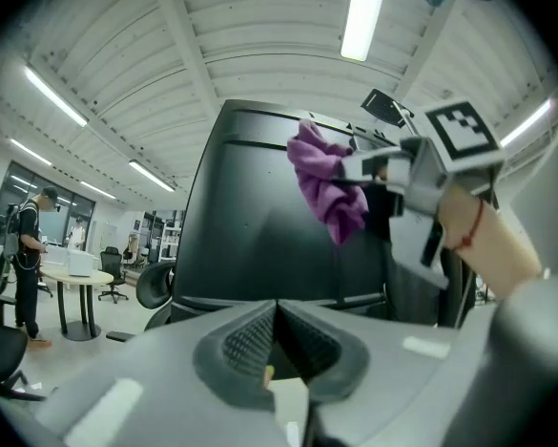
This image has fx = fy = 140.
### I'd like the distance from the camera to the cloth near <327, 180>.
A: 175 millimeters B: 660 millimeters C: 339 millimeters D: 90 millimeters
A: 175 millimeters

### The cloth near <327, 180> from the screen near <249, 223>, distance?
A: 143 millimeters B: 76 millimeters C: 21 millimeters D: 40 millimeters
A: 143 millimeters

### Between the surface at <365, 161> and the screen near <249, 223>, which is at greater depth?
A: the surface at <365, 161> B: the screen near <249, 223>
B: the screen near <249, 223>

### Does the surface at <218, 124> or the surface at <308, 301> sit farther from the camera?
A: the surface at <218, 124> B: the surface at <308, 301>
A: the surface at <218, 124>

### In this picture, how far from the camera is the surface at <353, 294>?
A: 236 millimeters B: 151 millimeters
A: 236 millimeters

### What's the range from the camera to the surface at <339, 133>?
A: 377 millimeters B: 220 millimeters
A: 377 millimeters

